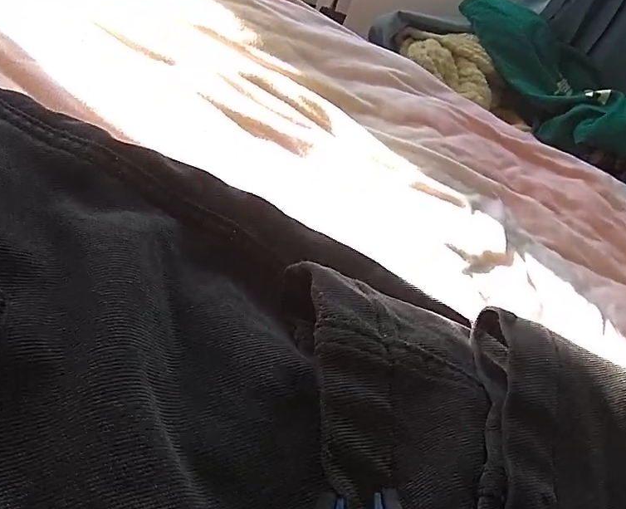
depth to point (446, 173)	0.499 m.
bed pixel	(271, 96)
